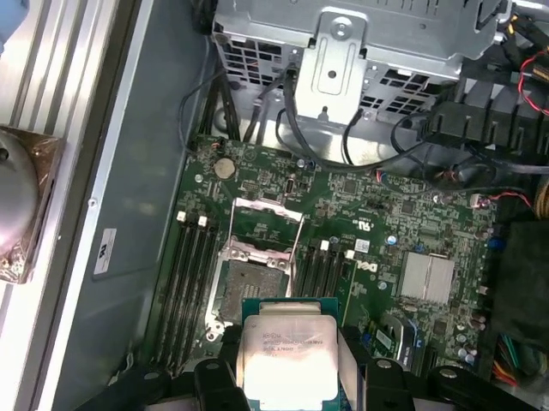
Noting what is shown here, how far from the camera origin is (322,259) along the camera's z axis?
0.319 m

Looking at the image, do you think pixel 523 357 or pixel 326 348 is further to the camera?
pixel 523 357

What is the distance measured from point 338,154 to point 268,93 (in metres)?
0.095

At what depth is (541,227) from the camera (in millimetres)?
262

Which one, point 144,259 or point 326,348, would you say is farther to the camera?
point 144,259

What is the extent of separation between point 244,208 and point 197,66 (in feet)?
0.461

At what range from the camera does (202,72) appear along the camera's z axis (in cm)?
33.4

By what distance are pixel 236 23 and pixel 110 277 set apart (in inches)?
8.28

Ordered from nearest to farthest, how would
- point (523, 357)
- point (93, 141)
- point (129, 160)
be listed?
point (93, 141) → point (129, 160) → point (523, 357)

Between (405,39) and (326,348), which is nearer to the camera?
(326,348)

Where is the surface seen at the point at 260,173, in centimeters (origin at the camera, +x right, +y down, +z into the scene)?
(-1.2, -3.5, 33.3)

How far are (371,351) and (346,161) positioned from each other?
0.590ft

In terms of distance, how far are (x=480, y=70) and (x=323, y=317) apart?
0.734 ft

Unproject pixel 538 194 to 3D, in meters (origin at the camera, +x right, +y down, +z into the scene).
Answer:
(0.221, -0.012, 0.279)

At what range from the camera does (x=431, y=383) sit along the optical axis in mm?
106

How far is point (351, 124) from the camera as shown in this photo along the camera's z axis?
0.334m

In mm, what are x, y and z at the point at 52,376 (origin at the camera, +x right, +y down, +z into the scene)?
(-116, 88, 178)

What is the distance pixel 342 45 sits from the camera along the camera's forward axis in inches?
10.04

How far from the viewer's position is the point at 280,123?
35.0 cm

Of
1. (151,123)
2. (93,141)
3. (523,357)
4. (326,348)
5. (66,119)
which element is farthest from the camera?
(66,119)

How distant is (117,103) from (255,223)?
17.4 cm

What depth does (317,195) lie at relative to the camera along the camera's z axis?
33.0cm

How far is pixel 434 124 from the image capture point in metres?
0.256
